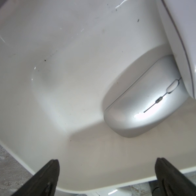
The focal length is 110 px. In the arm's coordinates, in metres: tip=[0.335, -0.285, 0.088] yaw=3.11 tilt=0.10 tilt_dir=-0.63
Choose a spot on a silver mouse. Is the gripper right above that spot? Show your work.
Silver mouse: pixel (143, 105)
Where the gripper would land: (111, 118)
Offset right in the picture ≈ 0.040 m
Offset up in the picture ≈ 0.025 m
Picture right, in the arm's axes = (cos(yaw), sin(yaw)) = (cos(3.11), sin(3.11)) = (-1.000, 0.032)
Picture up, in the arm's axes = (-sin(yaw), cos(yaw)) = (-0.032, -1.000)
Move = offset right × picture right + offset up × picture up = 0.040 × (-1.000, 0.032) + 0.025 × (-0.032, -1.000) = (-0.041, -0.024) m
Goal = tip + move = (0.335, -0.285) + (-0.041, -0.024) = (0.294, -0.309) m
Distance to move = √((-0.041)² + (-0.024)²) = 0.048 m
Lined up (within 0.02 m)? 0.048 ≥ 0.02, so no
